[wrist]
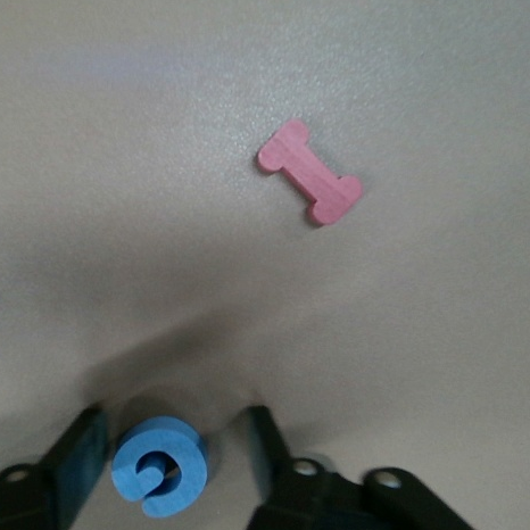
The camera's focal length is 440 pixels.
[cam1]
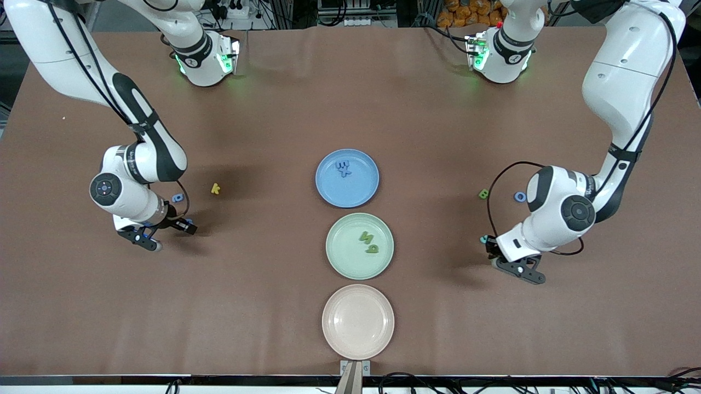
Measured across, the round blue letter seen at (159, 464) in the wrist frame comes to 0.031 metres.
